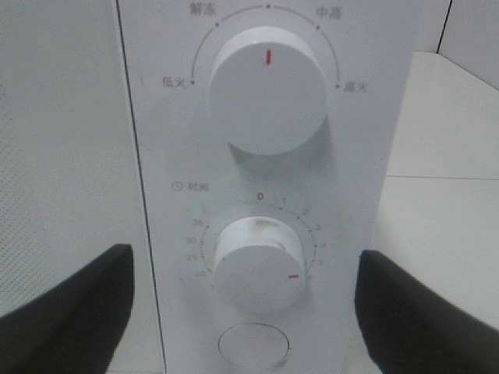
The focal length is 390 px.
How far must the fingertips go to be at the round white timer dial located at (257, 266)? 2.9cm
